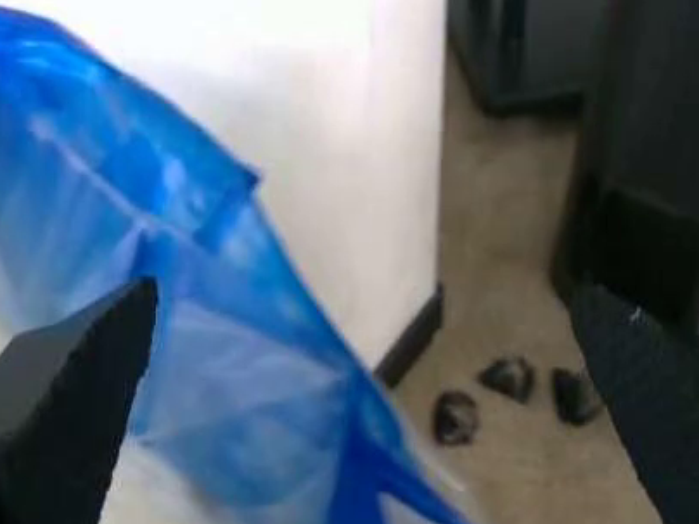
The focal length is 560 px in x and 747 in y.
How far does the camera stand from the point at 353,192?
0.541m

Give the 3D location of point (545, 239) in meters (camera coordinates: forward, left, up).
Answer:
(0.899, -0.304, 0.025)

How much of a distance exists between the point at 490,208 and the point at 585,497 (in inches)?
16.03

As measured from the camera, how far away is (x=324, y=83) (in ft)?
1.520

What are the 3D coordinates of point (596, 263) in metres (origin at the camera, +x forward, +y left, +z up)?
(0.744, -0.315, -0.002)

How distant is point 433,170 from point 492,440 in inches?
10.11

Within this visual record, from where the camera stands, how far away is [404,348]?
736mm

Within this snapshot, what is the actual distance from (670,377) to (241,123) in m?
0.342

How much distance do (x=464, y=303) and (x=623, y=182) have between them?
242 millimetres

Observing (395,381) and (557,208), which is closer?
(395,381)

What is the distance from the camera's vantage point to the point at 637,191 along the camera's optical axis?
676mm

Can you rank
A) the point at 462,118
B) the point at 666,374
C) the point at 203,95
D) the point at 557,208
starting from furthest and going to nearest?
1. the point at 462,118
2. the point at 557,208
3. the point at 203,95
4. the point at 666,374

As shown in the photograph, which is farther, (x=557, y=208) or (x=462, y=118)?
(x=462, y=118)

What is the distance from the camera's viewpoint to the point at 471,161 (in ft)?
3.363

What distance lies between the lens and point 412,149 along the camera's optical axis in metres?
0.611

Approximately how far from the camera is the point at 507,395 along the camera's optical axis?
732mm

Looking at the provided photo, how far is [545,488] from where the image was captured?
65.5cm

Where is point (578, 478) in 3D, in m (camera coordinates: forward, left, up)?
(0.660, -0.264, -0.188)

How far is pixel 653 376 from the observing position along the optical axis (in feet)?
0.345

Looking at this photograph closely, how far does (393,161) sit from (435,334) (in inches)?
10.65

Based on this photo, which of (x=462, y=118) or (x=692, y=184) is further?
(x=462, y=118)

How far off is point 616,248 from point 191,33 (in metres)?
0.572

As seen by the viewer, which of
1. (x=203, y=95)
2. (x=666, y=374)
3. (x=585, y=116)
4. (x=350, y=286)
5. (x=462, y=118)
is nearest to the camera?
(x=666, y=374)
